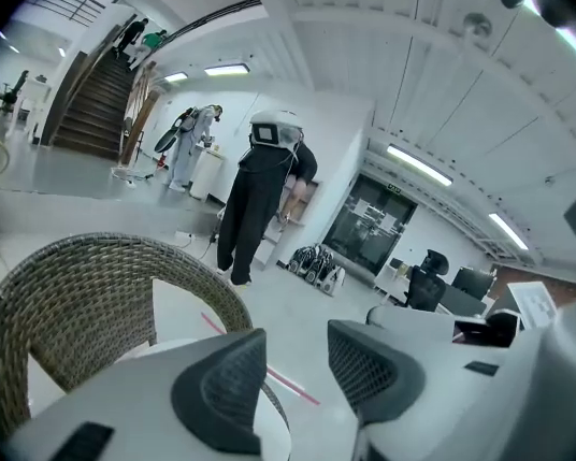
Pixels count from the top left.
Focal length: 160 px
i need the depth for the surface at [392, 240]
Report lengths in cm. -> approximately 360.1 centimetres
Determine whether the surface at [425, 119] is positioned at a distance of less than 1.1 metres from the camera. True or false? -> false
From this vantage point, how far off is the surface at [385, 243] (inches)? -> approximately 144.4 inches
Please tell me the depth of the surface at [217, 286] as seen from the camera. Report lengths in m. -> approximately 0.345 metres
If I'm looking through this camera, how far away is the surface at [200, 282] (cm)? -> approximately 32.3 centimetres
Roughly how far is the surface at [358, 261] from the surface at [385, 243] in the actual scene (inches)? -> approximately 32.6 inches
